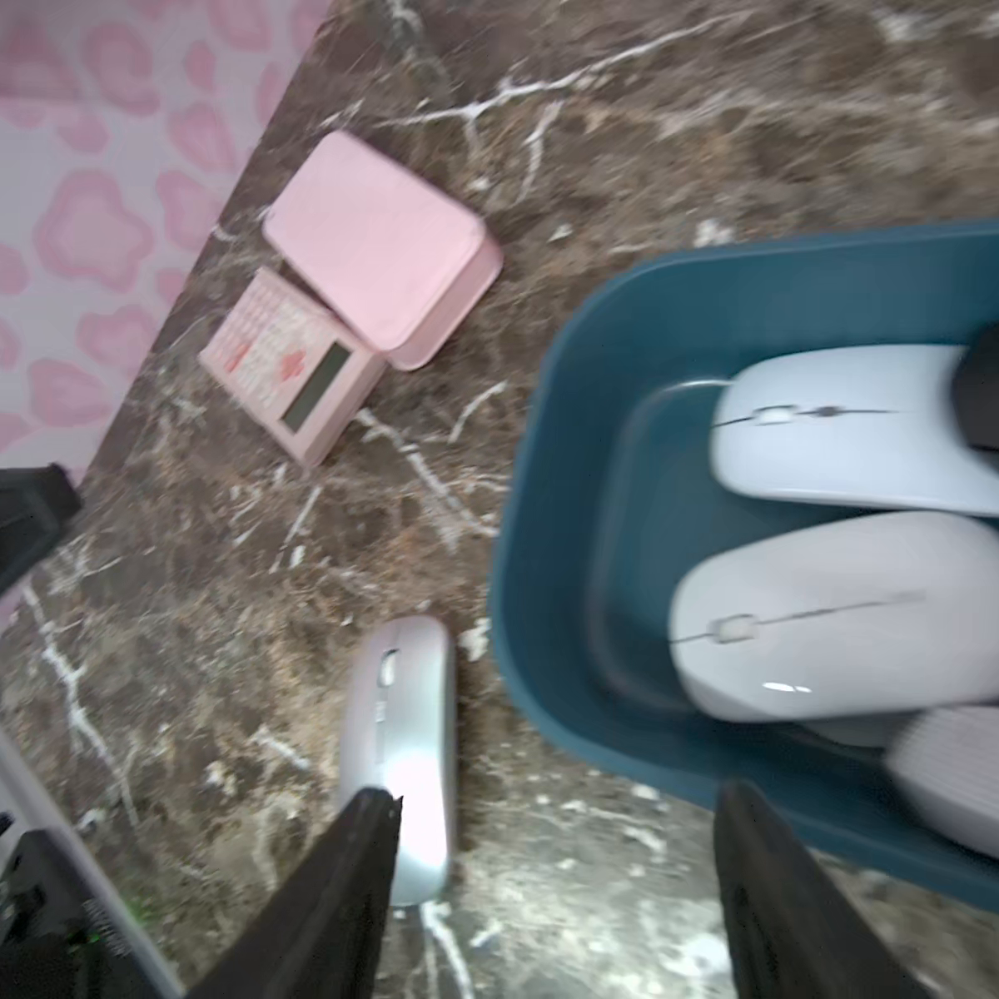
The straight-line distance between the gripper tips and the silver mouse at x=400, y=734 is 16.2 cm.
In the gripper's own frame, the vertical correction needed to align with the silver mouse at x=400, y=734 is 10.2 cm down.
